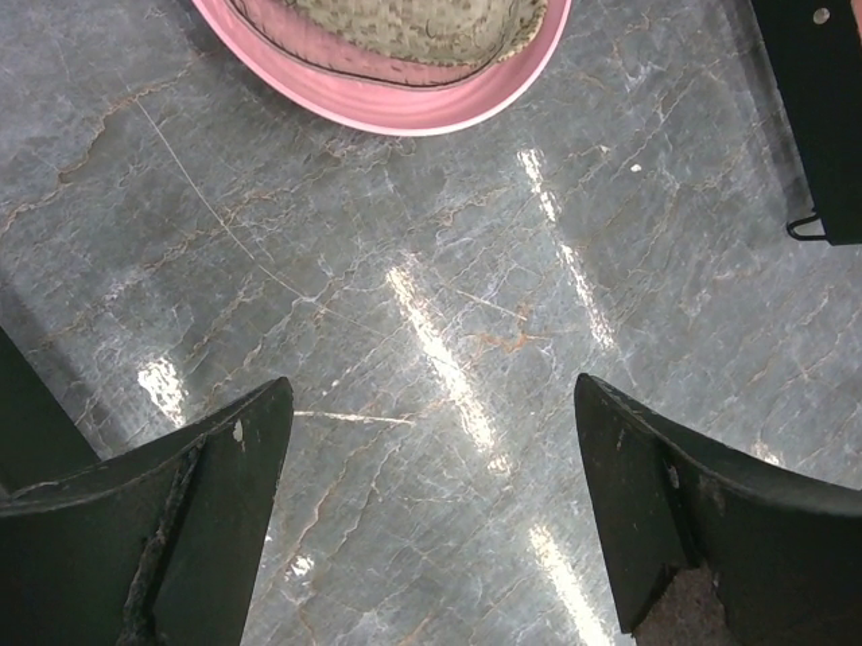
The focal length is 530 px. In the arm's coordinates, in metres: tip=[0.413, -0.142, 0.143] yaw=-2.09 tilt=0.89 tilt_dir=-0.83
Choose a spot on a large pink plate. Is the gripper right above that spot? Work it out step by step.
Large pink plate: at (367, 106)
Where the gripper would land: (346, 350)
Offset right in the picture ≈ 0.006 m
Offset up in the picture ≈ 0.115 m
Picture right, in the arm's axes = (cos(yaw), sin(yaw)) = (cos(-2.09), sin(-2.09)) = (-0.496, -0.868)
Picture up, in the arm's axes = (-sin(yaw), cos(yaw)) = (0.868, -0.496)
Move = offset right × picture right + offset up × picture up = 0.006 × (-0.496, -0.868) + 0.115 × (0.868, -0.496) = (0.097, -0.062) m
Goal = tip + move = (0.413, -0.142) + (0.097, -0.062) = (0.510, -0.204) m
Length of the move = √(0.097² + (-0.062)²) = 0.115 m
Lined up (within 0.02 m)? 0.115 ≥ 0.02, so no
